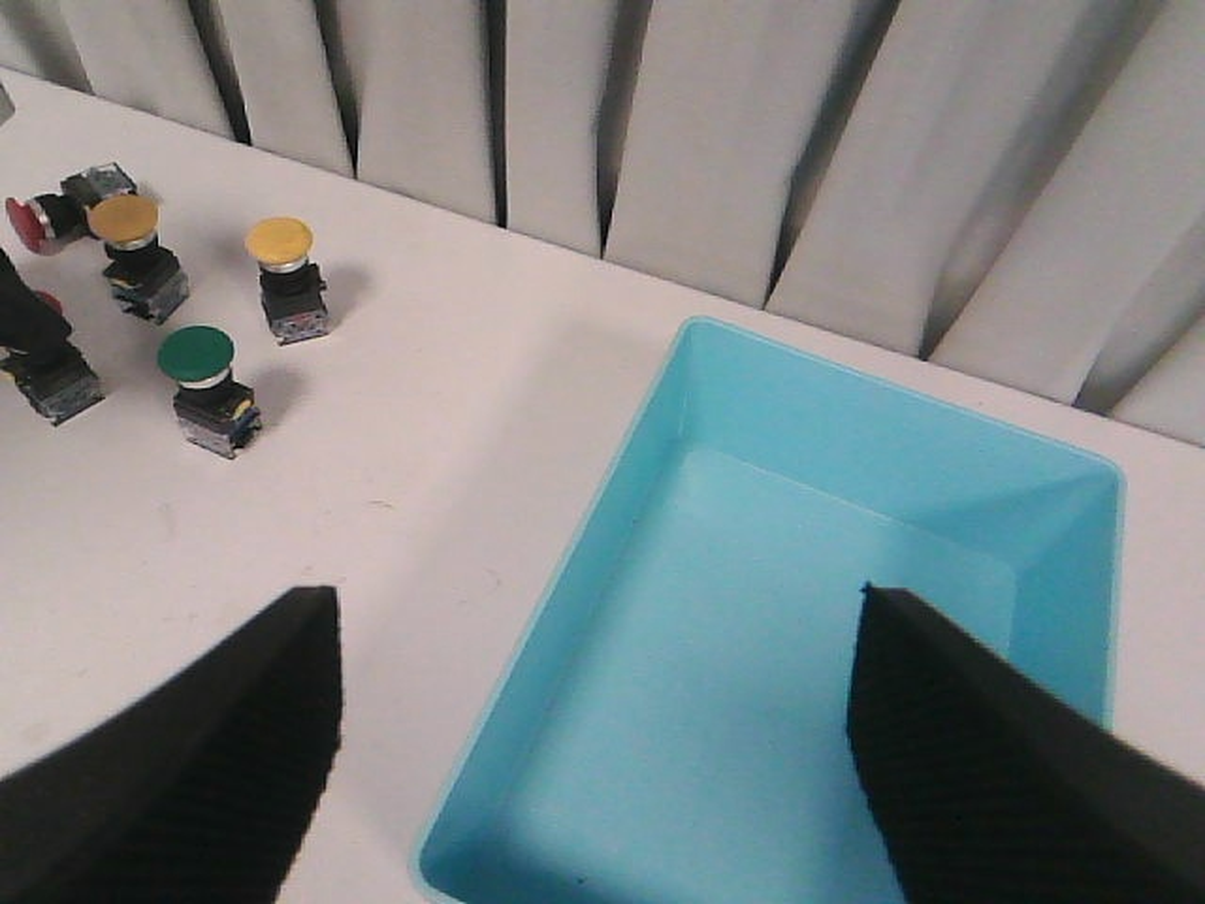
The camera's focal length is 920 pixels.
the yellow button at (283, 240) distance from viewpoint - 0.556 m
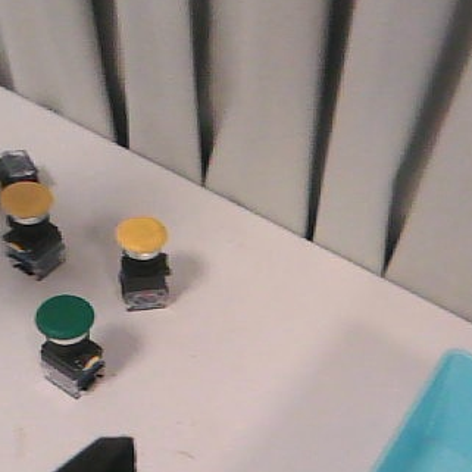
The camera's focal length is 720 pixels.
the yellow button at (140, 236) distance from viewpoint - 0.562 m
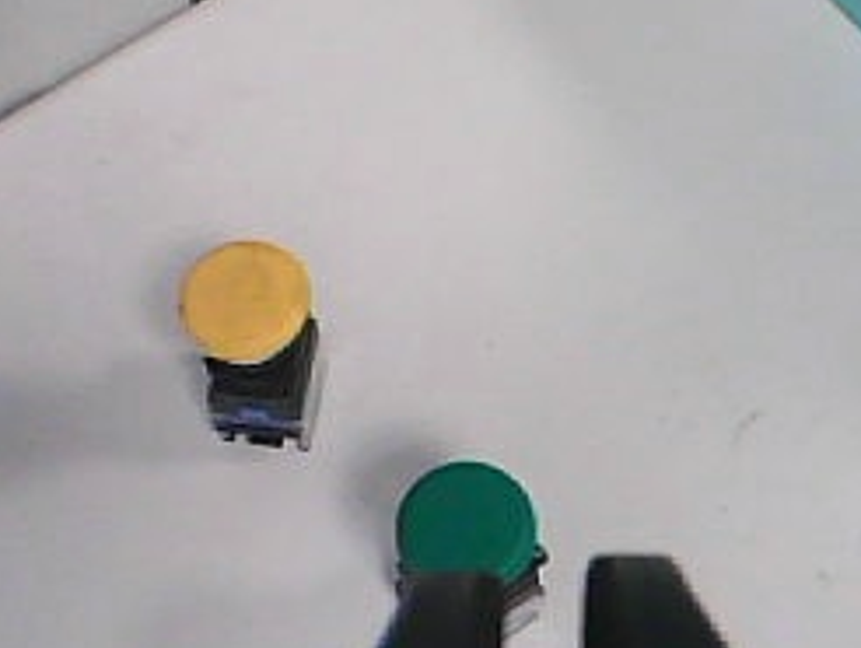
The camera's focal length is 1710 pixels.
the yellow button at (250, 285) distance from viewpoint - 0.495 m
